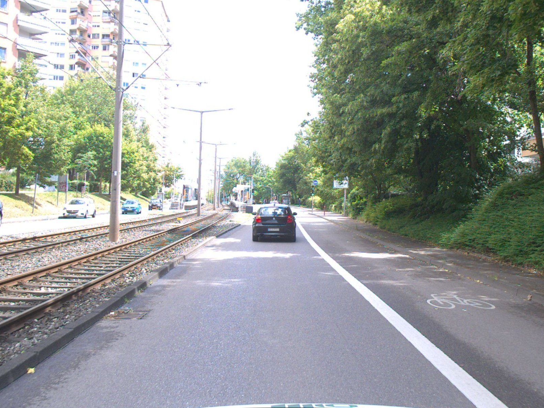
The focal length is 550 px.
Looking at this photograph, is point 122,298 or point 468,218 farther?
point 468,218

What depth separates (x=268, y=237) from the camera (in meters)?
20.5

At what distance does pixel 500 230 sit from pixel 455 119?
7.85m

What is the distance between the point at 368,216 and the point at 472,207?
53.3 feet

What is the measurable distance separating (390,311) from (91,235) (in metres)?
18.6

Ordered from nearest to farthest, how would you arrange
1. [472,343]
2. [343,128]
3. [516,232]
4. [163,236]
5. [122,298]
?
[472,343], [122,298], [516,232], [343,128], [163,236]

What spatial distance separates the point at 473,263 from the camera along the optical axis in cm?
1319

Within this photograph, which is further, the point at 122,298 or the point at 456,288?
the point at 456,288

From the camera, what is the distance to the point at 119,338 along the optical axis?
6.20 meters

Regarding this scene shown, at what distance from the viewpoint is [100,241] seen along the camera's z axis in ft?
67.2

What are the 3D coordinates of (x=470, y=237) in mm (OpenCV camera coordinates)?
(6026, 955, 16518)

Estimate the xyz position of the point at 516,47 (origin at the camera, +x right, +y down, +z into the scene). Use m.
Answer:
(3.41, -2.08, 7.55)

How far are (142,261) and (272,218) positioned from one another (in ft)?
24.9

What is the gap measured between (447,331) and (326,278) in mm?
4542

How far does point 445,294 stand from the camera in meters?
9.43

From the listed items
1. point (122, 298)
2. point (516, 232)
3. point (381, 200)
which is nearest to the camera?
point (122, 298)

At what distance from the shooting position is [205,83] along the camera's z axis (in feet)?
69.1

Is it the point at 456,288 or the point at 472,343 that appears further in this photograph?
the point at 456,288

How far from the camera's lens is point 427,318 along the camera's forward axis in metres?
7.28

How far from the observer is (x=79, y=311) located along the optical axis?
7577 mm

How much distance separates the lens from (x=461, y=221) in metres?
20.5

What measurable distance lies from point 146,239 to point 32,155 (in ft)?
71.8

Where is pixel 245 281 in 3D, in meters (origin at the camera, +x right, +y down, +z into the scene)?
(-0.50, 1.43, 10.68)
